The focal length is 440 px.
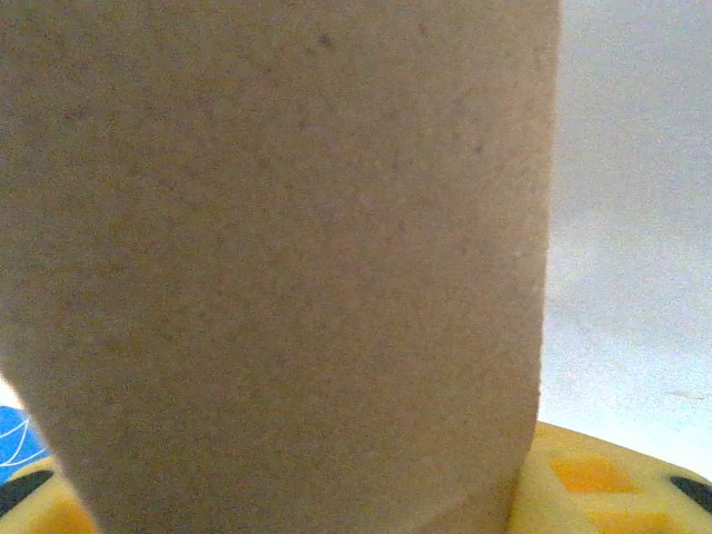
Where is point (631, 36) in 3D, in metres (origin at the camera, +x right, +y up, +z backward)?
(0.072, 0.060, -0.113)

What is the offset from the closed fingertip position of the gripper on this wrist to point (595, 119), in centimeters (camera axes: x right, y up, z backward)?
(7.4, 8.0, -4.2)

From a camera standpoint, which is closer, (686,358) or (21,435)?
(686,358)

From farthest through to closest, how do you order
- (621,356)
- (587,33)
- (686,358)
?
(621,356)
(686,358)
(587,33)

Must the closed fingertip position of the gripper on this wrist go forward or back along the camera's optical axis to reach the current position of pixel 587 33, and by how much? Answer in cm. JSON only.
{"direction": "forward", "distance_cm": 2.9}

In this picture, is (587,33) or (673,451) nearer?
(587,33)

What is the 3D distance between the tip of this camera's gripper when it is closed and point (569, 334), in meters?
0.16

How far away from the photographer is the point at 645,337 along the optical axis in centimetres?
16.6

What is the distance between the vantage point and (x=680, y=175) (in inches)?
4.73

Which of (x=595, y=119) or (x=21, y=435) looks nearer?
(x=595, y=119)

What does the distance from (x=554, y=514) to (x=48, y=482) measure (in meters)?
0.07

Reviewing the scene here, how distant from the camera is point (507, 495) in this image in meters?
0.07

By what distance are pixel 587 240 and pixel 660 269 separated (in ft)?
0.10

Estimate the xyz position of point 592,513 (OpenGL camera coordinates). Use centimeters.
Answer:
(3.1, -3.2, -5.7)

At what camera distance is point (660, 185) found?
0.417ft

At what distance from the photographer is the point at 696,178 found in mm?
116

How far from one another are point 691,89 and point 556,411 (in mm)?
217

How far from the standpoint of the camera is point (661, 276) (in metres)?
0.14

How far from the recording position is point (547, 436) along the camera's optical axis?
0.07 meters

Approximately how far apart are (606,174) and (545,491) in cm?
11.9

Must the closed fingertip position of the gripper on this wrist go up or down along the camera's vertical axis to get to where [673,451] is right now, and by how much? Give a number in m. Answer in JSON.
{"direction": "down", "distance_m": 0.045}

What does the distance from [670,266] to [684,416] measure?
70mm

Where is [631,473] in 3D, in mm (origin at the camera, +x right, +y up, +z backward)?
(40, -30, -63)

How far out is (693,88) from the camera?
0.11 m

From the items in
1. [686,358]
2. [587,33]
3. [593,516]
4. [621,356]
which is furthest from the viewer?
[621,356]

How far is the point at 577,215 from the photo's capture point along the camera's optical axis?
0.543ft
